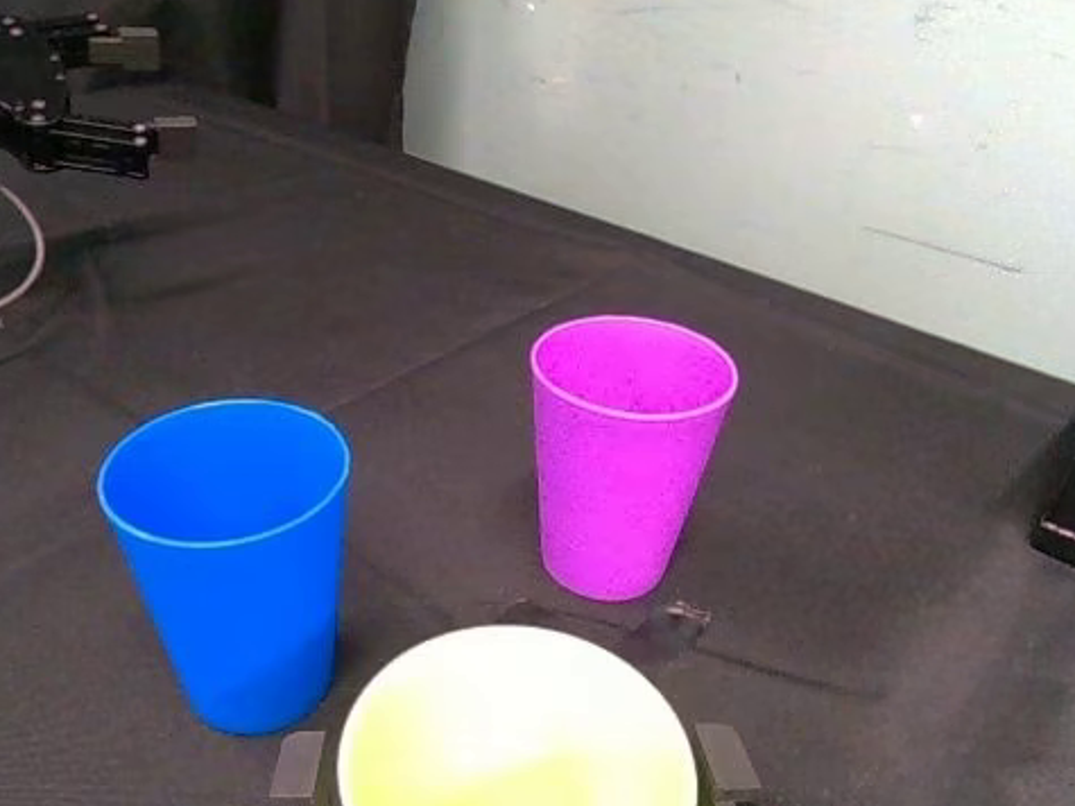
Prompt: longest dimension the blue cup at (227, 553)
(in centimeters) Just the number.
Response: 9.4

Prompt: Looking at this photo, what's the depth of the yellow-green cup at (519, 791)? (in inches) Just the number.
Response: 7.8

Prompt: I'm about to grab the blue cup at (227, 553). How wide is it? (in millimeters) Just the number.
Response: 56

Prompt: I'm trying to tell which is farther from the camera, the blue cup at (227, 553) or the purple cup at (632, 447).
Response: purple cup

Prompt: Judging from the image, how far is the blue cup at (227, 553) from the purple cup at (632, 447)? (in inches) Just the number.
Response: 4.7

